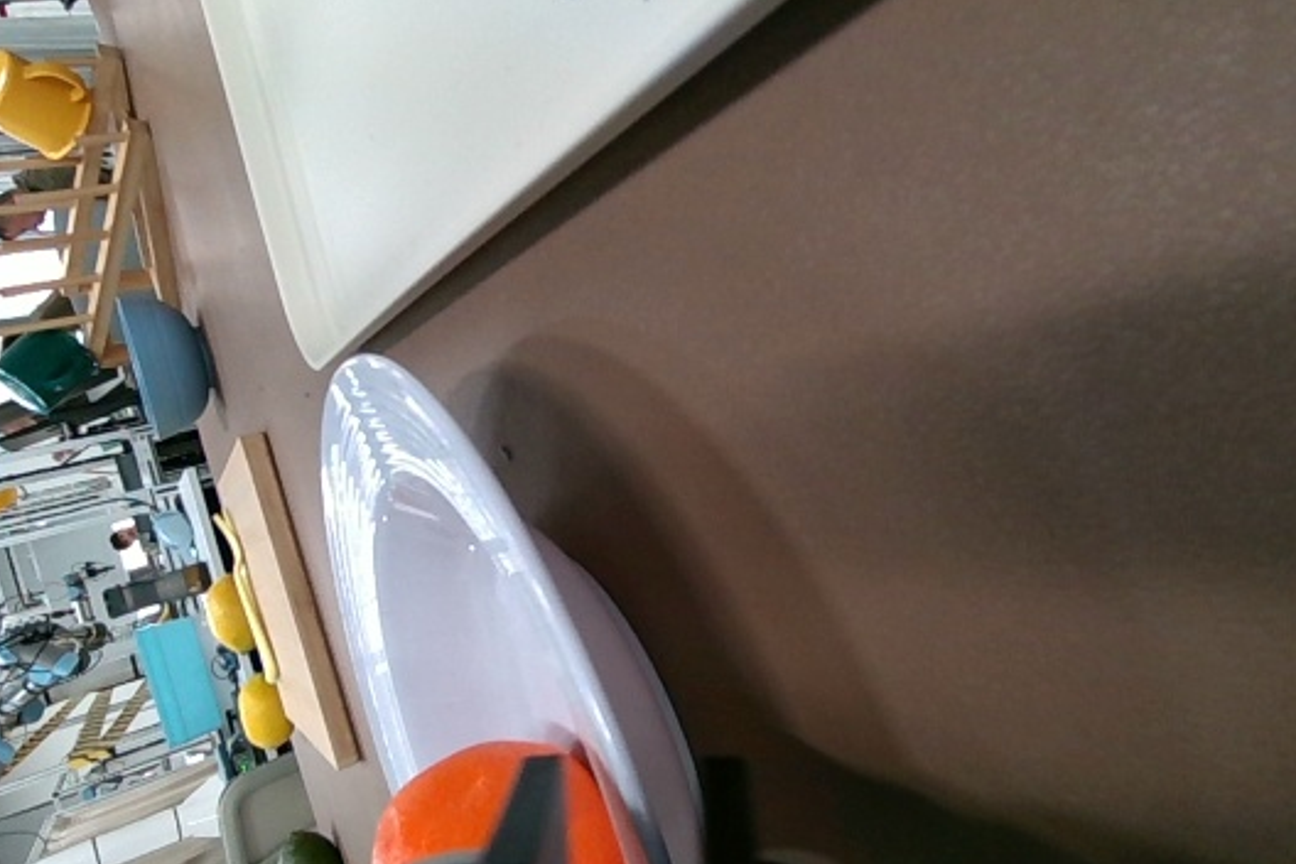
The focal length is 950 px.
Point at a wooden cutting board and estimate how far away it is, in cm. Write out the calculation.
Pixel: (249, 487)
Edges: (235, 442), (330, 762)
Apparent size = sqrt((330 - 235)^2 + (762 - 442)^2) = 334 px
Real size ≈ 24.0 cm
Distance from the camera = focal length * real size / apparent size = 950 * 24.0 / 334 = 68.3 cm
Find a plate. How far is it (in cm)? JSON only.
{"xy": [482, 634], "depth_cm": 27.3}
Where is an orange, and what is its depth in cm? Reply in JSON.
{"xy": [450, 806], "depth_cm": 21.3}
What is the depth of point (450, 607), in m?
0.275
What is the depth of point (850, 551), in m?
0.139
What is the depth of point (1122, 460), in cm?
9.7
